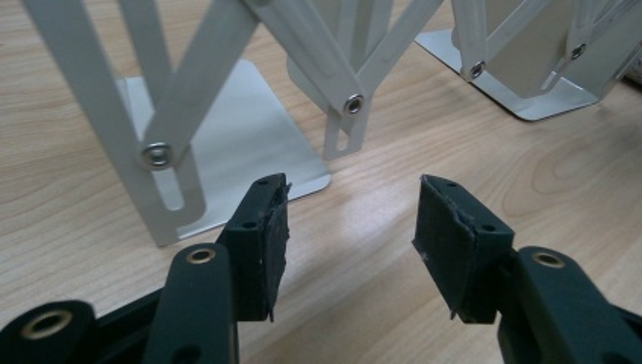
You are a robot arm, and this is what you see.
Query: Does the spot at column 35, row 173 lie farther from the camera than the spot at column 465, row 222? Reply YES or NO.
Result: YES
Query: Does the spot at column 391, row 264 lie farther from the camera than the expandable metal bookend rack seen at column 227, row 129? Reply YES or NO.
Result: NO
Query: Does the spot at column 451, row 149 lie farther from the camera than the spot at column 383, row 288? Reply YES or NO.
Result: YES
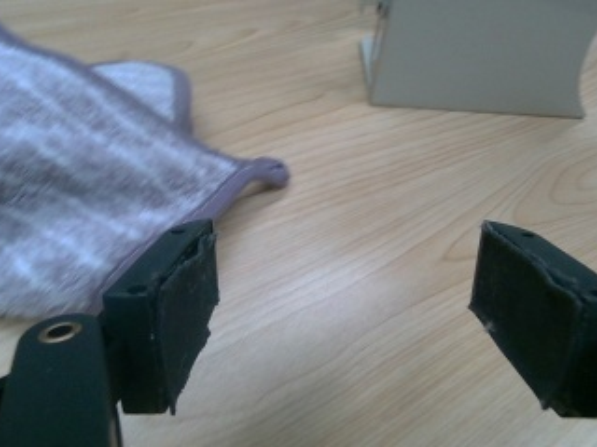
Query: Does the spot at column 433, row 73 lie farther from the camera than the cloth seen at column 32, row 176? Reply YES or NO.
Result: YES
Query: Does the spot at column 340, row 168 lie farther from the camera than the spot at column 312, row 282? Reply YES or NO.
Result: YES
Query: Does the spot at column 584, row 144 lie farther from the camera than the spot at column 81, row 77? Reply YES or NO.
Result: YES
